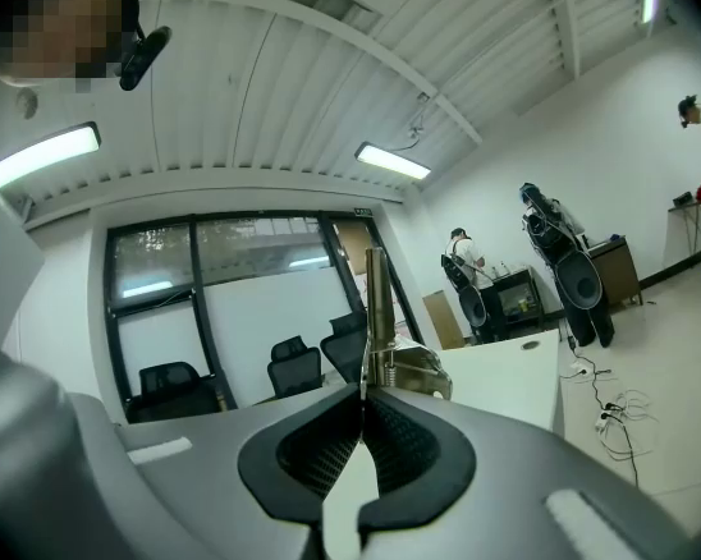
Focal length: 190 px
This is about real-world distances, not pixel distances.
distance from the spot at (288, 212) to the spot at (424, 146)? 2.03 m
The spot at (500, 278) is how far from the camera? 2.09 m
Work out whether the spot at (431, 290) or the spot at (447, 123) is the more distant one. the spot at (431, 290)
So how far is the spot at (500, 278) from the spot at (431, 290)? 1.01 m
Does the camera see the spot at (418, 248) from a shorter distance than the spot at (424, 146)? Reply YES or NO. NO
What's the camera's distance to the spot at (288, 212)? 2.42 m
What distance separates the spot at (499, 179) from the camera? 2.10 m
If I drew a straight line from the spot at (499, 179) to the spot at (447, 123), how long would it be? 1.05 m
